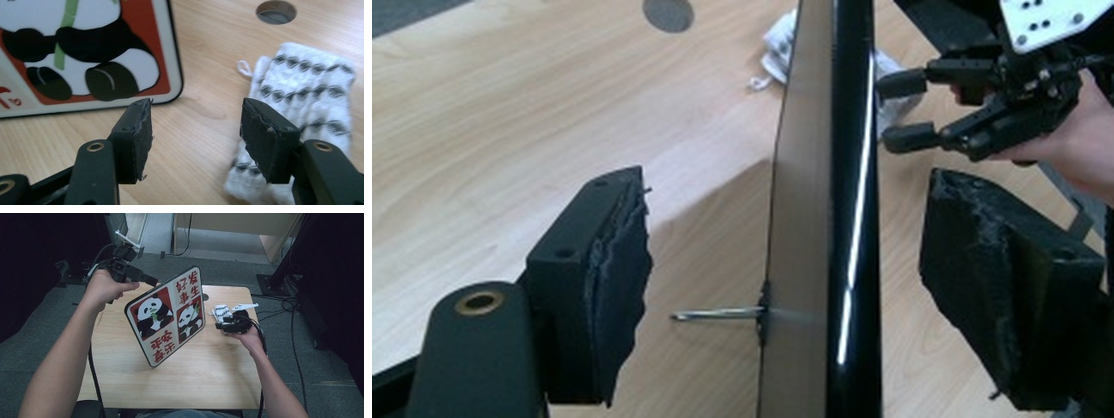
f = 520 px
the depth at pixel (979, 376)? Answer in millimetres. Leave out the unit.
461
Say which is more distant from the camera: pixel (1099, 411) or pixel (697, 12).
pixel (697, 12)
Between pixel (1008, 376) and pixel (425, 180), which is nearer the lens?
pixel (1008, 376)
distance pixel (1008, 376) and the thin metal prop near (714, 314)
Answer in millimetres. Leave out the unit.
331
